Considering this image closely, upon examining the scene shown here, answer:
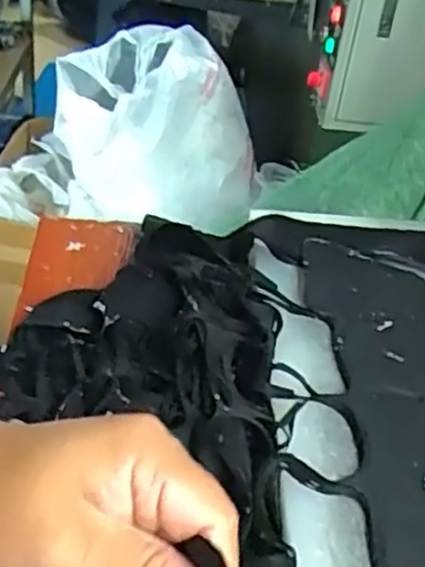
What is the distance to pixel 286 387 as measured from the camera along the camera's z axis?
54.9 cm

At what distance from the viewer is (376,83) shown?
48.35 inches

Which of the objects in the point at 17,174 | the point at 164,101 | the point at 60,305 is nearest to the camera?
the point at 60,305

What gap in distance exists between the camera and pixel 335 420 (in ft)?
1.831

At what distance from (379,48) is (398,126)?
462 mm

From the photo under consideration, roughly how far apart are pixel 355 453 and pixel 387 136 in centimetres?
44.5

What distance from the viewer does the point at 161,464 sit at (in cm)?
26.0

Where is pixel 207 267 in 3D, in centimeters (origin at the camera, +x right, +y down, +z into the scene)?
(-0.5, -1.5, 64.9)

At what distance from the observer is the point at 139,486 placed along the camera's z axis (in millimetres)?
258

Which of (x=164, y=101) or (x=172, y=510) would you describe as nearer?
(x=172, y=510)

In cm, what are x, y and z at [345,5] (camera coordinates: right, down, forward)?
(23.7, -49.4, 119.1)

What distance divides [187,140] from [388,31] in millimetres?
451

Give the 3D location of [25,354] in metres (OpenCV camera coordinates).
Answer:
(-0.150, 0.056, 0.577)

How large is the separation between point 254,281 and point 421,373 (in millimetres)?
167

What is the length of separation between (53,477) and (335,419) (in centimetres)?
34.0

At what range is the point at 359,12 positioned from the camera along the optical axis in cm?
119.4

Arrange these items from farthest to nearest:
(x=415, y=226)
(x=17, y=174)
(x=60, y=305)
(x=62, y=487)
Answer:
(x=17, y=174)
(x=415, y=226)
(x=60, y=305)
(x=62, y=487)

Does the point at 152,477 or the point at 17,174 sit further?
the point at 17,174

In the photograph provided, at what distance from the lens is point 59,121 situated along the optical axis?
4.483ft

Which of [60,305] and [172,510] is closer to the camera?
[172,510]

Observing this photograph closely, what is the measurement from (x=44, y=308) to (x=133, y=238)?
15.4 centimetres

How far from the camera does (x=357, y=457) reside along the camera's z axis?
53.3 centimetres

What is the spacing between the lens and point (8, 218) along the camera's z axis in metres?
1.386
